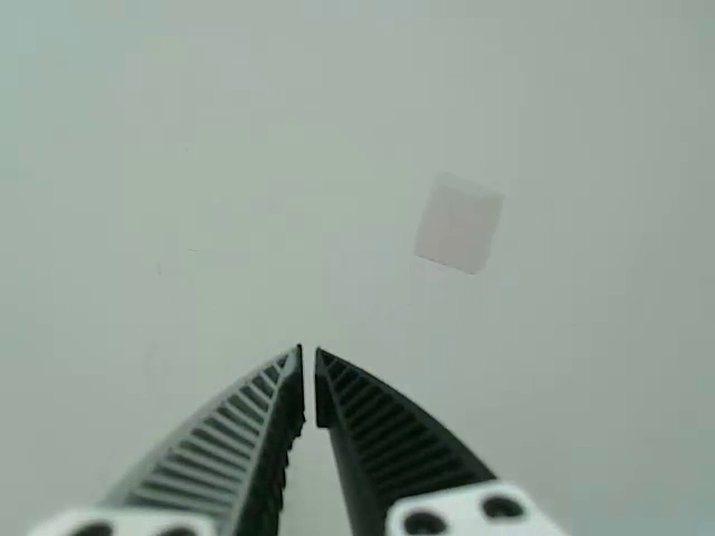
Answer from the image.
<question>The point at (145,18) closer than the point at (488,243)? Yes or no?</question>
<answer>Yes.</answer>
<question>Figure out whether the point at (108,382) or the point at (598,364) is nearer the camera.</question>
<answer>The point at (108,382).</answer>
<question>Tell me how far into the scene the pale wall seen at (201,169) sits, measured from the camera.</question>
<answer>0.30 metres.</answer>
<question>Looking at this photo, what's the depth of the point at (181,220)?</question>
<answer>0.30 metres.</answer>
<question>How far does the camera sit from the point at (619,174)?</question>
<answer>0.36 metres.</answer>
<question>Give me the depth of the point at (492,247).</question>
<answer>0.36 metres.</answer>
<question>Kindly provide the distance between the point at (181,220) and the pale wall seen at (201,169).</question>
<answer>0.03 metres.</answer>
